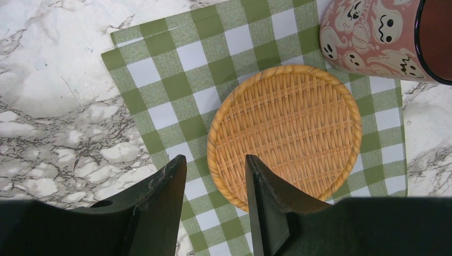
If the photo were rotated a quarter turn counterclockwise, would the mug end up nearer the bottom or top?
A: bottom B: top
B
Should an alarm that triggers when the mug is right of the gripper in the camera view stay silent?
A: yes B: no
B
